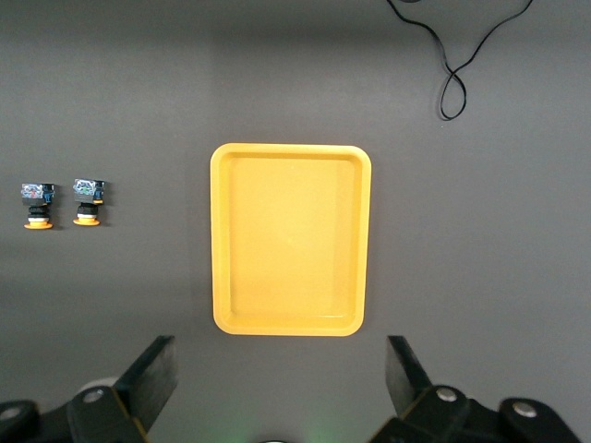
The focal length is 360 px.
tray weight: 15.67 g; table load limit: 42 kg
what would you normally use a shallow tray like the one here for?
it's normally used for holding or carrying small items so they stay together.
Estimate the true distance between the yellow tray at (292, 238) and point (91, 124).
15.7 inches
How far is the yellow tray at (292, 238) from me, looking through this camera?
25.1 inches
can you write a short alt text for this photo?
a top-down view of a grey work surface with a yellow tray, two small gadgets, a black cable and dark robot grippers.
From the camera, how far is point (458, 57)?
23.2 inches
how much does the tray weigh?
15.67 g
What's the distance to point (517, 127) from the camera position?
23.9 inches
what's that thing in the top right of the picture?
it's a thin black cable with a loop in it.
